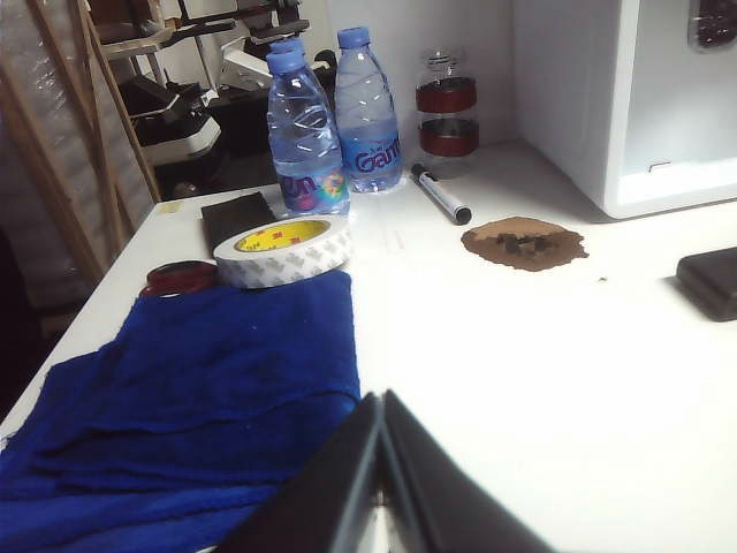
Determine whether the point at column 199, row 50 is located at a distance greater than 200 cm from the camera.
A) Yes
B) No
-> A) Yes
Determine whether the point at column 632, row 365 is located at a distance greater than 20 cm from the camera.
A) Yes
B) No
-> A) Yes
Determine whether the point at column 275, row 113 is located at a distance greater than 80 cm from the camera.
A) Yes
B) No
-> B) No
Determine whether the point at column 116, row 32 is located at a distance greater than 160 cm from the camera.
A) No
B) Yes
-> B) Yes
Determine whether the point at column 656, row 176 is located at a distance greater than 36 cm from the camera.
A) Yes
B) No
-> A) Yes
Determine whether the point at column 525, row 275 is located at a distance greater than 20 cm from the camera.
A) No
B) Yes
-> B) Yes
